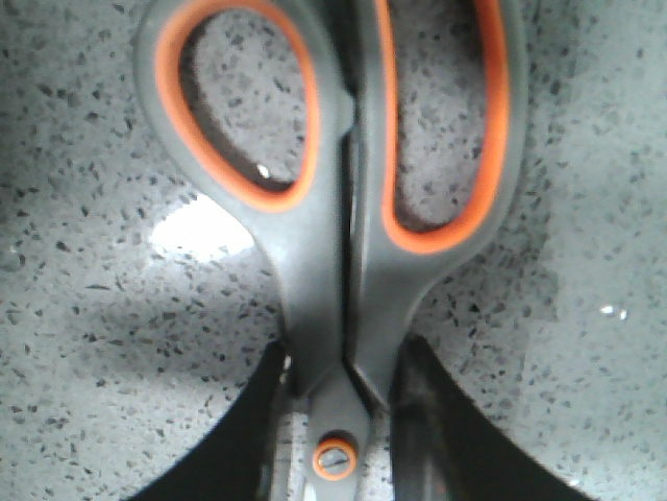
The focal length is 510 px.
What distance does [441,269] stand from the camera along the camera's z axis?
0.366 ft

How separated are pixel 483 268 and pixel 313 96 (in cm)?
5.7

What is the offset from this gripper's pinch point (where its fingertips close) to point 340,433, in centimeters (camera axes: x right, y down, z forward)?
(0.0, 1.5, 0.5)

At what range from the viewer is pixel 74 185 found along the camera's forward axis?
0.393 ft

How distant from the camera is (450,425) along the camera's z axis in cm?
7.9

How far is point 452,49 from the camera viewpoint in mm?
111

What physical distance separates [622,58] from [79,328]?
14.1cm

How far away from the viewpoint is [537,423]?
0.13 m

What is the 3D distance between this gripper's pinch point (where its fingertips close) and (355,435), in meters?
0.02

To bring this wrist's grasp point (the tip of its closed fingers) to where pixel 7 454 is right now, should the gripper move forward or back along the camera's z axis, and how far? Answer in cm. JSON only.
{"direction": "forward", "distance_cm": 1.8}

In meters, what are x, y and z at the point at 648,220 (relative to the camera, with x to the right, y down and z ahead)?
(0.072, -0.004, 0.120)

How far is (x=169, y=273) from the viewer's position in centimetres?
12.4

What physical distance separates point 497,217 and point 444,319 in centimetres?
3.1

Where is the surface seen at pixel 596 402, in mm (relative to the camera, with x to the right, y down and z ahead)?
(65, 41, 130)

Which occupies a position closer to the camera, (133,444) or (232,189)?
(232,189)

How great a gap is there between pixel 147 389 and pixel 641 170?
0.13 m

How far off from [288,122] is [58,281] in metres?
0.07

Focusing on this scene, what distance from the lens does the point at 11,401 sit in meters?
0.13

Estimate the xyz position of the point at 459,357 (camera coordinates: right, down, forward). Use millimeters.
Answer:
(30, 29, 128)

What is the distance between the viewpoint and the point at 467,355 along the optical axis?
12.8 centimetres

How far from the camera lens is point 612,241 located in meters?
0.12

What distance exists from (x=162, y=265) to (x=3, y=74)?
5.4cm

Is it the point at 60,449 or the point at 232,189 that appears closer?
the point at 232,189

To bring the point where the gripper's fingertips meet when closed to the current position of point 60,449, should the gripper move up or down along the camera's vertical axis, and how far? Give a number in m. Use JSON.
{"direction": "down", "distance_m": 0.023}
